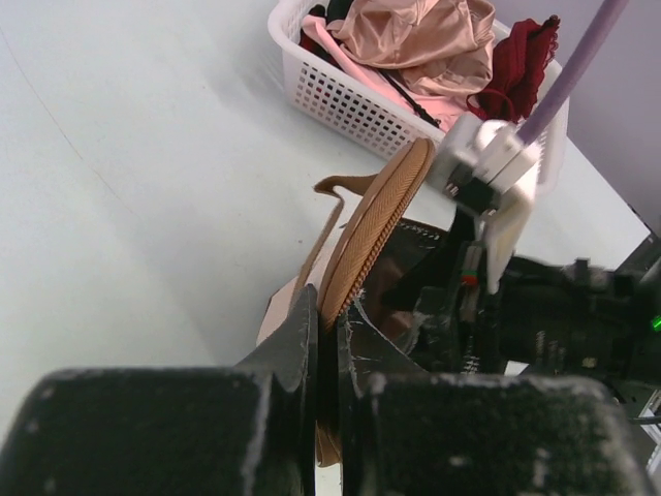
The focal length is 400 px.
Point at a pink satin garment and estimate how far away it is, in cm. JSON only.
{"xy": [437, 40], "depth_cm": 44.3}
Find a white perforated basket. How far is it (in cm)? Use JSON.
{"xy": [320, 90], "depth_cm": 44.0}
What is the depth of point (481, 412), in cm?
3.3
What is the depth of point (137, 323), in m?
0.338
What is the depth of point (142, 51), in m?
0.457
